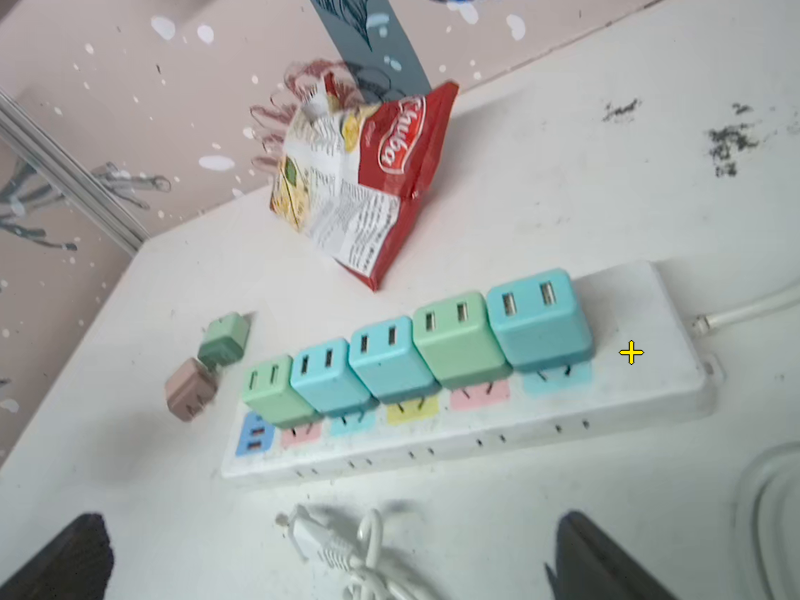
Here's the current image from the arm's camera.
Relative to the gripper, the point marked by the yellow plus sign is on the right.
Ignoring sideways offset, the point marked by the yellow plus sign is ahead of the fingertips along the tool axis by 126mm.
